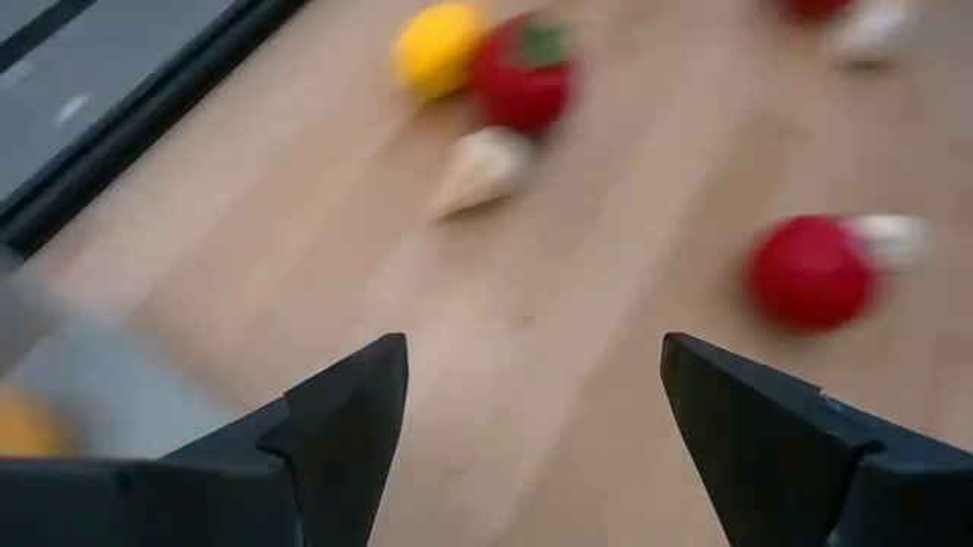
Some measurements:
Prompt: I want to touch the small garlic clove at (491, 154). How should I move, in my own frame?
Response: Left: 1.0 centimetres; up: 2.5 centimetres; forward: 19.7 centimetres.

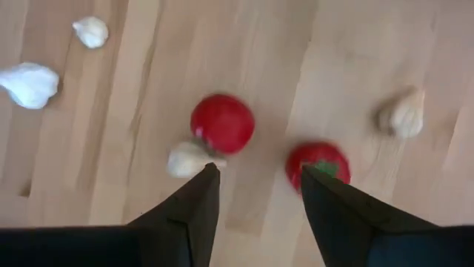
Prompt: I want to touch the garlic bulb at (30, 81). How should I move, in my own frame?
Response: Left: 26.0 centimetres; up: 1.6 centimetres; forward: 19.3 centimetres.

